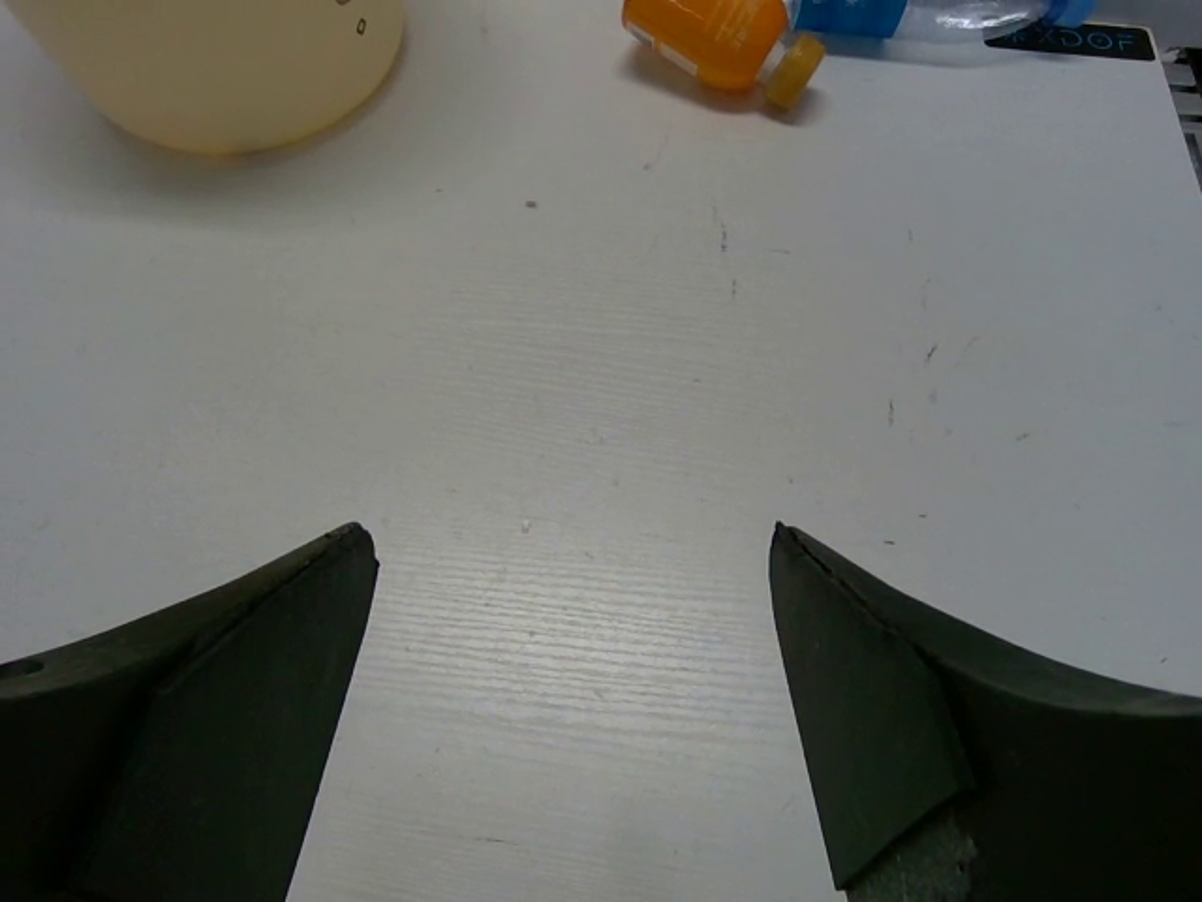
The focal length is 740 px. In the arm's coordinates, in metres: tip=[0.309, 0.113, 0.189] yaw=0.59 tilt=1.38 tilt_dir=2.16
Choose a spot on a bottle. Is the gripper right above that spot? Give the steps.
Bottle: at (724, 42)
Where the gripper would land: (594, 702)
Offset right in the picture ≈ 0.073 m
Offset up in the picture ≈ 0.357 m
Picture right, in the arm's axes = (cos(yaw), sin(yaw)) = (cos(0.59), sin(0.59)) = (0.831, 0.556)
Picture up, in the arm's axes = (-sin(yaw), cos(yaw)) = (-0.556, 0.831)
Move = offset right × picture right + offset up × picture up = 0.073 × (0.831, 0.556) + 0.357 × (-0.556, 0.831) = (-0.138, 0.337) m
New position = tip + move = (0.309, 0.113) + (-0.138, 0.337) = (0.171, 0.450) m
Length of the move = √((-0.138)² + 0.337²) = 0.364 m
Lined up (within 0.02 m)? 0.364 ≥ 0.02, so no
